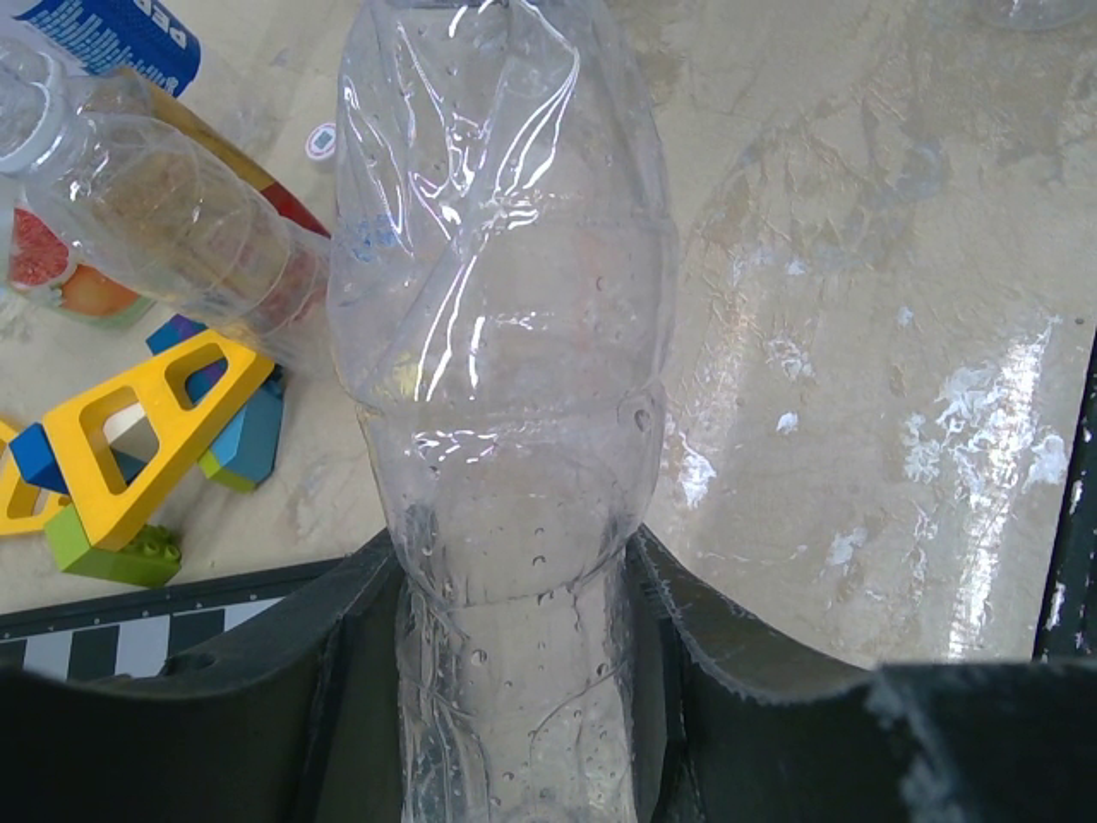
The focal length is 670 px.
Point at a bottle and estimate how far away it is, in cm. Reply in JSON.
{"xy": [127, 189], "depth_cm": 23.3}
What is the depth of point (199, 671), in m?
0.067
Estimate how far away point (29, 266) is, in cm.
38.8
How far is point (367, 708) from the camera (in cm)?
9.5
